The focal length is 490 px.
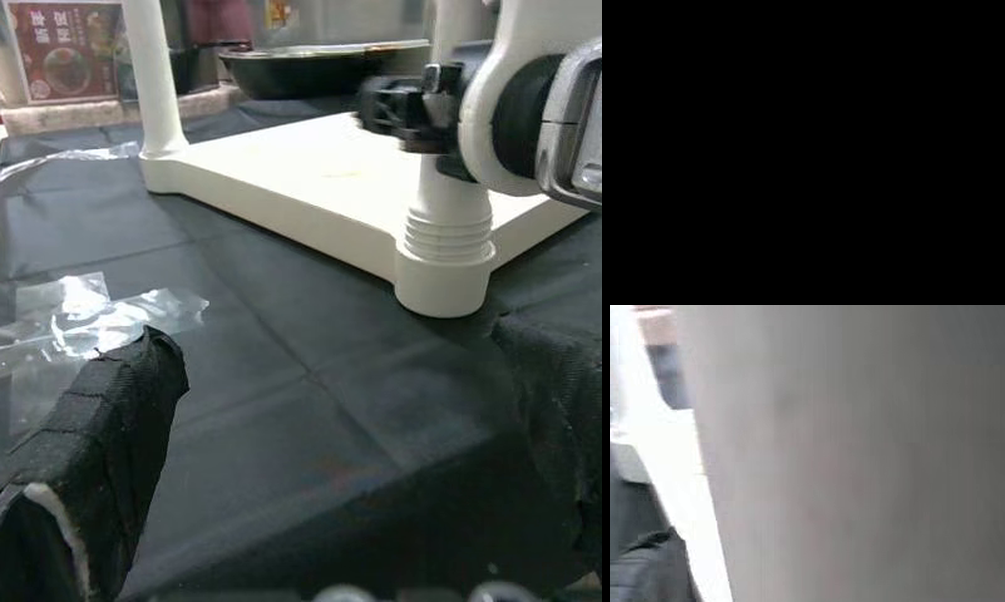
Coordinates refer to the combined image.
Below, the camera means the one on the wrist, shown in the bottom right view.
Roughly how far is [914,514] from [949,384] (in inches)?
0.56

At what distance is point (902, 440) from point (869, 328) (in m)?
0.011

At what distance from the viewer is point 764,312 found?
49 millimetres

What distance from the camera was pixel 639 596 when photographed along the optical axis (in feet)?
0.241

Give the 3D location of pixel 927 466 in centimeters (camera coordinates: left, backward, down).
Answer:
(-1.2, -5.0, 0.1)

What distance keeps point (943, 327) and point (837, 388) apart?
0.036ft

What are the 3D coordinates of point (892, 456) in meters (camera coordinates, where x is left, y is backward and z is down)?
(-0.009, -0.050, 0.000)

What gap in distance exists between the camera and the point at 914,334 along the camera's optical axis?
1.77 inches

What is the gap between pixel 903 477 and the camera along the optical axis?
51 millimetres

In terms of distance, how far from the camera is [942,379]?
46 mm

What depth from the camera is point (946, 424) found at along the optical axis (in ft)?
0.156

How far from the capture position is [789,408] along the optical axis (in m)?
0.052

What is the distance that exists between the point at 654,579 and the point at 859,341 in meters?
0.056

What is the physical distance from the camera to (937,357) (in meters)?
0.045
